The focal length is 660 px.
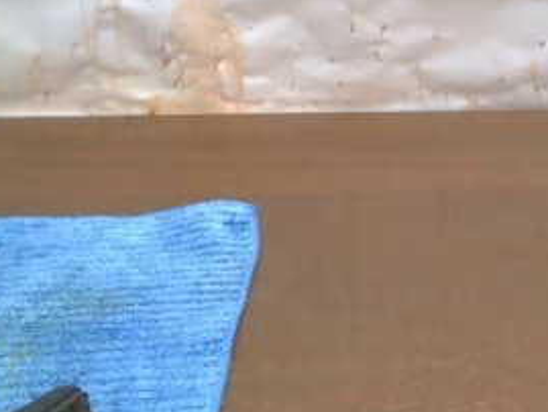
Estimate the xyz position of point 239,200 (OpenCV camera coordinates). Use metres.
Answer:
(-0.023, -0.004, 0.493)

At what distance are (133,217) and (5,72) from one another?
0.25 metres

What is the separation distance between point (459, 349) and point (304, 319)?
88mm

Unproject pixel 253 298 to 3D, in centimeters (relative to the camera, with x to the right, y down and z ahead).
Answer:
(-1.0, 5.4, 39.7)

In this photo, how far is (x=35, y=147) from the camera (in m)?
0.59

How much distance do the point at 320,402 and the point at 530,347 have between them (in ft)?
0.38

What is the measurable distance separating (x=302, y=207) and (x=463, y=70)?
8.96 inches

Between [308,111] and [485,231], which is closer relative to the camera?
[485,231]

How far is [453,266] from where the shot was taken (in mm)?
405

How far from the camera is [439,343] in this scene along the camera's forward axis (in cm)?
35.0

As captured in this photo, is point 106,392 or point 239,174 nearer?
point 106,392

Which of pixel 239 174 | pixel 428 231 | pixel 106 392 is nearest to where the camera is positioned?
pixel 106 392

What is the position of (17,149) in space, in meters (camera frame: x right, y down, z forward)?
(-0.209, -0.047, 0.589)

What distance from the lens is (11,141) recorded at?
0.60 metres

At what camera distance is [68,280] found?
0.42 m

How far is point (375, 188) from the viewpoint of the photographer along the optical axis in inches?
19.46

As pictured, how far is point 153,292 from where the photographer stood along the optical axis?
15.94 inches

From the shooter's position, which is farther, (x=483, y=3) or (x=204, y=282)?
(x=483, y=3)

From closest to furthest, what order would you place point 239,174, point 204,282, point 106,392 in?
point 106,392
point 204,282
point 239,174

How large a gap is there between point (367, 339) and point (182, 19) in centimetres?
35.9

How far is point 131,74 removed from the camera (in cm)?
62.5

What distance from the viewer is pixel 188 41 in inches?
23.78

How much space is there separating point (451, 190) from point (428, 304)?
0.440 ft
